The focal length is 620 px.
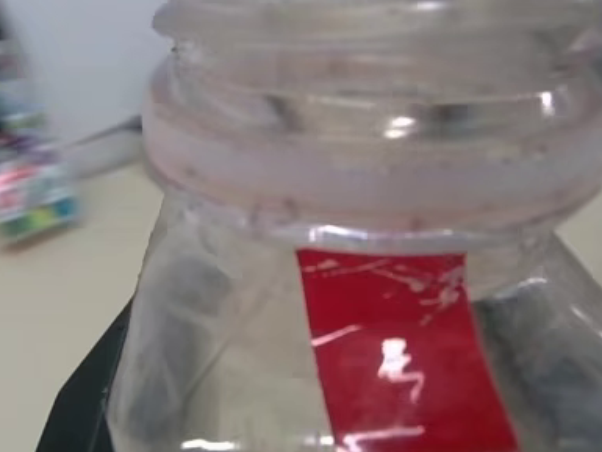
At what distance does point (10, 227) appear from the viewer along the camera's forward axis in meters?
0.467

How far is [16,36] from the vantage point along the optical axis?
1.696 feet

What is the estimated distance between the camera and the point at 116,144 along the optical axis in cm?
59.4

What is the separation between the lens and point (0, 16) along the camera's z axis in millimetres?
486

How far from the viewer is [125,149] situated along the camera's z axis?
599mm
